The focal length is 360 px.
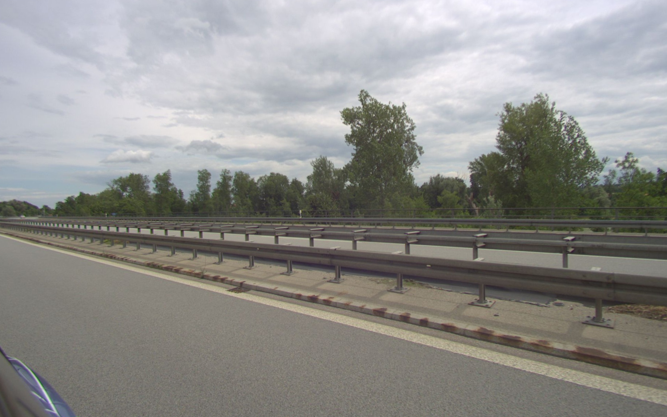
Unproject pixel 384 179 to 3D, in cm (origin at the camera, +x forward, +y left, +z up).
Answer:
(4842, -680, 378)

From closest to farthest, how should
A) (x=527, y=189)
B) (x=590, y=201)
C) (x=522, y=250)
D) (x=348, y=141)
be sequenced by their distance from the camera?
1. (x=522, y=250)
2. (x=590, y=201)
3. (x=527, y=189)
4. (x=348, y=141)

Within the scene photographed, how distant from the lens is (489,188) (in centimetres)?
6023

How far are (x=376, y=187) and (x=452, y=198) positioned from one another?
32758mm

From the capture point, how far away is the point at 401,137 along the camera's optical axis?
51039mm

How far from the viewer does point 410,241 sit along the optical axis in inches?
297

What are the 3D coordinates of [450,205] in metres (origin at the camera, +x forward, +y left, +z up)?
(77.16, -24.89, 0.69)

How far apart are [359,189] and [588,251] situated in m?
41.8

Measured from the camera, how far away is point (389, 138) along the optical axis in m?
50.9

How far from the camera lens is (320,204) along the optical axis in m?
43.5

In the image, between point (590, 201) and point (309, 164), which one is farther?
point (309, 164)

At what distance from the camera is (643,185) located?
45.6m

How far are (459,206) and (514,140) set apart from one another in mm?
23754

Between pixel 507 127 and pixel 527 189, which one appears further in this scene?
pixel 507 127

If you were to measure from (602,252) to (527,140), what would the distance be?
5947cm

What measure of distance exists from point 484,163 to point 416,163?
11459 millimetres

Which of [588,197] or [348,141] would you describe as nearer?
[588,197]

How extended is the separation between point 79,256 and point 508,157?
60.2m

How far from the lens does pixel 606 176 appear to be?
48.1 metres

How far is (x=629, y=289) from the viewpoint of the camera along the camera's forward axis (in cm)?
382

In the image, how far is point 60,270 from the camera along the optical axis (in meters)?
9.78

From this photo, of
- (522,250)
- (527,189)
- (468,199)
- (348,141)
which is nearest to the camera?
(522,250)

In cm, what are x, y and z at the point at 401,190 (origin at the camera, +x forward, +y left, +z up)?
(5074, -947, 249)
